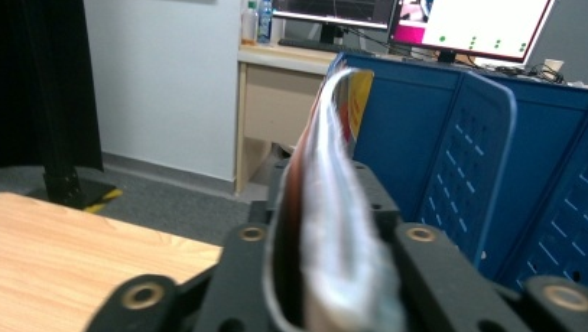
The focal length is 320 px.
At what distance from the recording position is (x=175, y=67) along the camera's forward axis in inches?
54.75

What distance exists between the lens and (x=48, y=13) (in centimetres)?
112.1

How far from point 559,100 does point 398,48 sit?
1.603m

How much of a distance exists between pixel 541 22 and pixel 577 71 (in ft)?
8.016

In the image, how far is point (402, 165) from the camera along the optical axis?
0.238 metres

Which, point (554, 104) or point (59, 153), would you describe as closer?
point (554, 104)

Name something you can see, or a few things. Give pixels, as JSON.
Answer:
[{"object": "thin magazine", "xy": [331, 208]}]

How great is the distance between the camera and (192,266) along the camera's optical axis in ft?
1.262

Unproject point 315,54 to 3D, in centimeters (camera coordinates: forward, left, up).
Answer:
(139.7, -9.7, 49.9)

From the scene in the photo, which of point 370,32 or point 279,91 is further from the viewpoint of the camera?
point 370,32

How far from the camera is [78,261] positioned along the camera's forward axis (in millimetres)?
367

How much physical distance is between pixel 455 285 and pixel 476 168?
127mm

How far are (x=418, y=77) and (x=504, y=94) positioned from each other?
74 millimetres

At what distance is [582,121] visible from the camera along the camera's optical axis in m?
0.204

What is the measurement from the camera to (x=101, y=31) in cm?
138.4

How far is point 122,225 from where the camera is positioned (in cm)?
43.3

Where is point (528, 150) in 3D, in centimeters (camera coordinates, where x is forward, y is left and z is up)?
(21.8, -16.2, 1.1)

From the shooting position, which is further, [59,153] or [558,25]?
[558,25]
